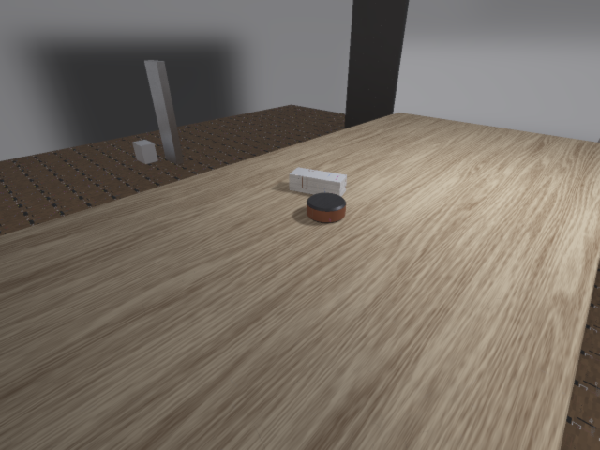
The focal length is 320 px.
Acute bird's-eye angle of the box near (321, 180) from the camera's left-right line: 24 deg
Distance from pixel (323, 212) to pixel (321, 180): 5.4 inches
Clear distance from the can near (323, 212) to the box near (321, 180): 1.6 inches
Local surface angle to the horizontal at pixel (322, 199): 0 deg
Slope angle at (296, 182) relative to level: 90 deg
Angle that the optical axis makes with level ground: 31 deg
